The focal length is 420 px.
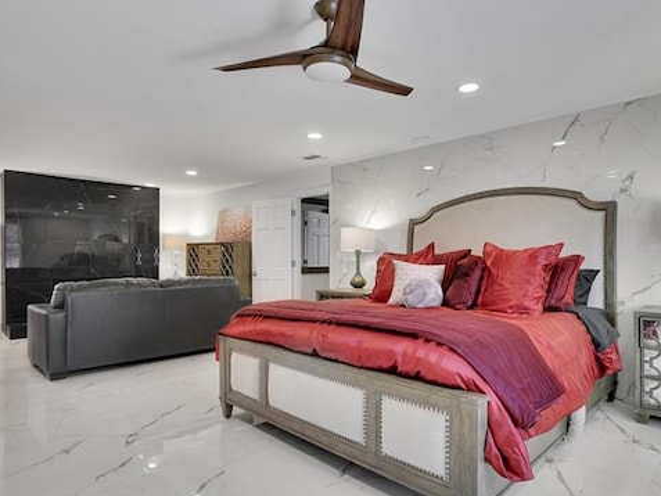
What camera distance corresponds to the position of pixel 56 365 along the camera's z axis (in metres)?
4.02

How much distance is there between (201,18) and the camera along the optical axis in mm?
2323

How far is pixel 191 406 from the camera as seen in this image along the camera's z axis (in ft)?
10.6

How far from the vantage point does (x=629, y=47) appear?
2.38 m

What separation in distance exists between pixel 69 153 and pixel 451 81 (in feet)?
15.0

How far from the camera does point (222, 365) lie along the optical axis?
305 centimetres

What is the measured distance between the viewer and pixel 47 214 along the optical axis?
21.9 feet

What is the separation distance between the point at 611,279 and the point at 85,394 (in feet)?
14.1

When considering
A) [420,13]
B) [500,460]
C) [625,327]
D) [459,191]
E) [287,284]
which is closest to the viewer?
[500,460]

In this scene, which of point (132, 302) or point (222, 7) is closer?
point (222, 7)

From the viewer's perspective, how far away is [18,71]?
10.1 ft

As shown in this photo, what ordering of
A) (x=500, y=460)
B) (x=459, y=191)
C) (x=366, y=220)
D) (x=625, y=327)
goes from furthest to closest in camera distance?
(x=366, y=220), (x=459, y=191), (x=625, y=327), (x=500, y=460)

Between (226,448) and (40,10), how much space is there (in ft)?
8.19

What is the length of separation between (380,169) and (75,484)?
3973 millimetres

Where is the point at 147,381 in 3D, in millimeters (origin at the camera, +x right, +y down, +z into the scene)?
(-1611, 1199, 3937)

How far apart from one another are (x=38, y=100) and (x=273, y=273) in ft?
11.7

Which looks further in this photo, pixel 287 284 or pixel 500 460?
pixel 287 284

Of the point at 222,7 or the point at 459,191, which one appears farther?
the point at 459,191

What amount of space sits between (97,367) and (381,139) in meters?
3.66

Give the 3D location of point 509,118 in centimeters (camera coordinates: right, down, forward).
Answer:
(159, -115, 365)

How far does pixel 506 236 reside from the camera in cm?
369

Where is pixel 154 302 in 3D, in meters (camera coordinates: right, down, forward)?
(-1.79, 0.57, 4.57)

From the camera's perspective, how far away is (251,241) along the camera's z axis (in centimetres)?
710
